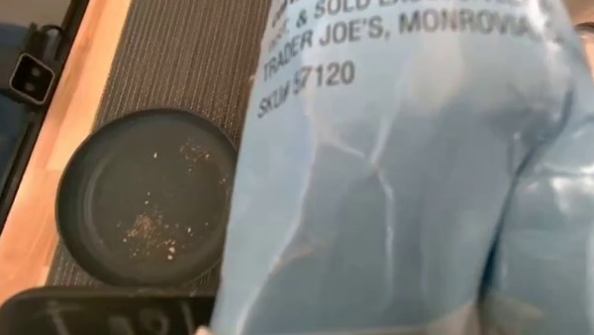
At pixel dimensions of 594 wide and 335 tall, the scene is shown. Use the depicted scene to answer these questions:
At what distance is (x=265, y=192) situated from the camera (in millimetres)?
64

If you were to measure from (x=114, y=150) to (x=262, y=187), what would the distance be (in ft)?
1.143

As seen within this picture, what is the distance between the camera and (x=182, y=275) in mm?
322

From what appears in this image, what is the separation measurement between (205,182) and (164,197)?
0.046m

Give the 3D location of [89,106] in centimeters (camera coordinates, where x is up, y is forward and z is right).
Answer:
(7.2, 38.6, -24.7)

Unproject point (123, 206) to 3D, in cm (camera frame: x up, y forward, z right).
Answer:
(-4.2, 34.9, -18.7)

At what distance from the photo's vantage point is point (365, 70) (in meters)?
0.061

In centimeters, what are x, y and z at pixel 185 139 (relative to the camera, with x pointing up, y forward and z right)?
(3.2, 37.1, -12.7)

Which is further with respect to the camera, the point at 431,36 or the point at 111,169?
the point at 111,169

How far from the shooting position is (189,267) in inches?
12.85

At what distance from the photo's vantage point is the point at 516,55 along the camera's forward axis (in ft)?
0.194

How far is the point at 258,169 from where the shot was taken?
0.067m

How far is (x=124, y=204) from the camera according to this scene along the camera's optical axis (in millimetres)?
349

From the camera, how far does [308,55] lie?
0.213 feet

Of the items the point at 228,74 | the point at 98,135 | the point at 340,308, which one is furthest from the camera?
the point at 228,74

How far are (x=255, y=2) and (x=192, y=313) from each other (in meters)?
0.461

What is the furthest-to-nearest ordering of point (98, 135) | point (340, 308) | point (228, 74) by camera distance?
point (228, 74), point (98, 135), point (340, 308)

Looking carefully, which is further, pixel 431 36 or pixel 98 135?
pixel 98 135

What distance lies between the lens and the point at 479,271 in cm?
5.6

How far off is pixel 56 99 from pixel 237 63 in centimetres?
21.8

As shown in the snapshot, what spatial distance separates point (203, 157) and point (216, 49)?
0.144m

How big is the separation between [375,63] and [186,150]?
33.9cm
